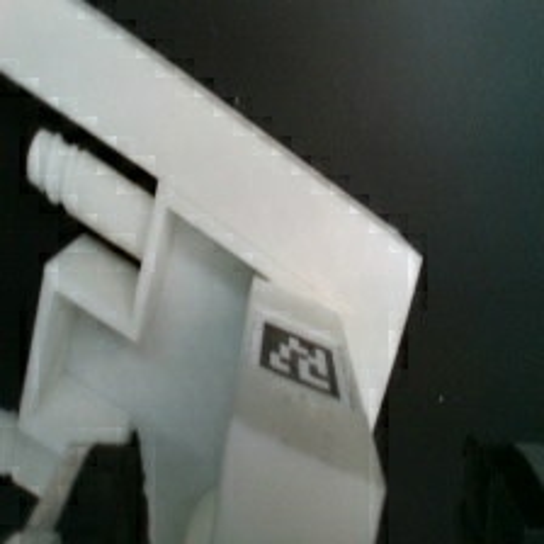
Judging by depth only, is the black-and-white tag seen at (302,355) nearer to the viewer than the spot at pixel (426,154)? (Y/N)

Y

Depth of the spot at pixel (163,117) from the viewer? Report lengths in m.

0.125 m

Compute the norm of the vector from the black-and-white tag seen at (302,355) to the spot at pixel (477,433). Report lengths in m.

0.118 m

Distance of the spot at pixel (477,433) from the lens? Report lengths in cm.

17.7 cm

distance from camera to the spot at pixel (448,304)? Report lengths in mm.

168 mm

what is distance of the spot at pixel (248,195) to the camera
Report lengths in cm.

12.9 cm

